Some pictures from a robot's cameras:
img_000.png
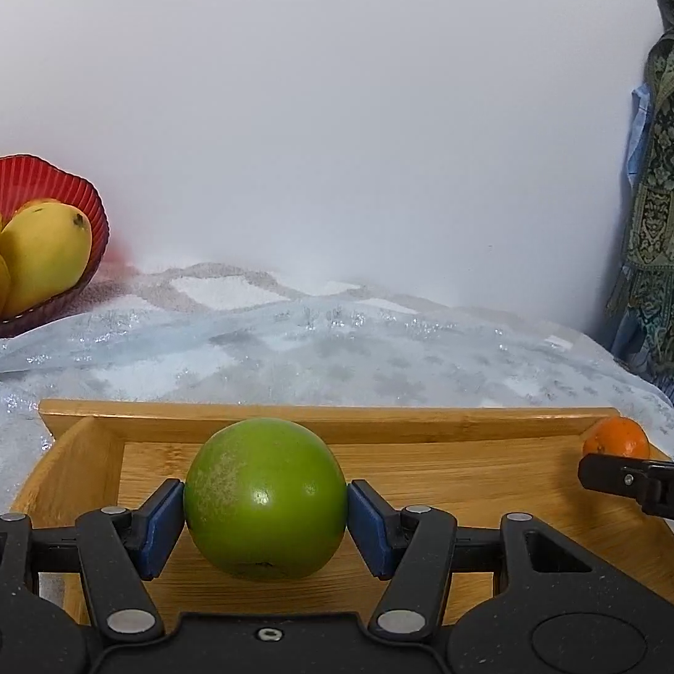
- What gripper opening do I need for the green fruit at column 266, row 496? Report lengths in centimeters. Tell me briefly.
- Somewhere near 5 centimetres.
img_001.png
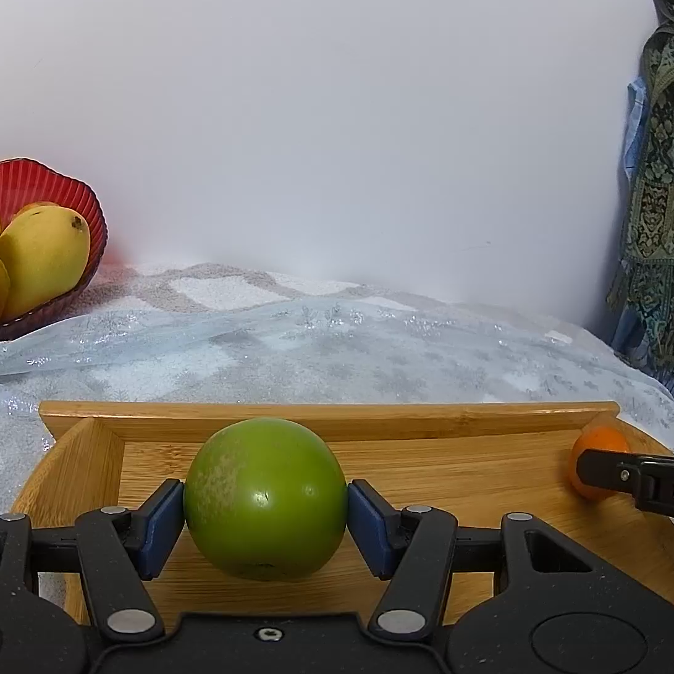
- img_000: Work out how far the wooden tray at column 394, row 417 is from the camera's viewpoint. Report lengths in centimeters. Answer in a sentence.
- That's 24 centimetres.
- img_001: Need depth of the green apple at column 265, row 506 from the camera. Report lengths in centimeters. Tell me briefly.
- About 12 centimetres from the camera.
